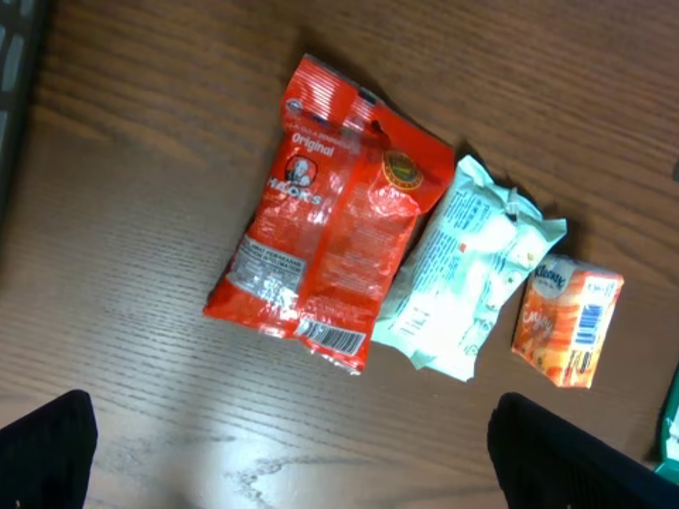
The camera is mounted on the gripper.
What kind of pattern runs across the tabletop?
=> Wood grain
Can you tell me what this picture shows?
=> A red snack packet, a pale teal packet and a small orange box lie on a brown wooden surface, with two dark gripper fingers at the bottom of the view.
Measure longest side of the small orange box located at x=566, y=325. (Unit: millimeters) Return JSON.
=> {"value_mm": 73}
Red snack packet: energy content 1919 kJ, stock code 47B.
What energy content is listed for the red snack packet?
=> 1919 kJ
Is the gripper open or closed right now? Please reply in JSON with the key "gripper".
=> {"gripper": "open"}
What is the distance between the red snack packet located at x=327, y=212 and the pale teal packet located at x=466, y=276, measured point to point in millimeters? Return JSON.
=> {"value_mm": 98}
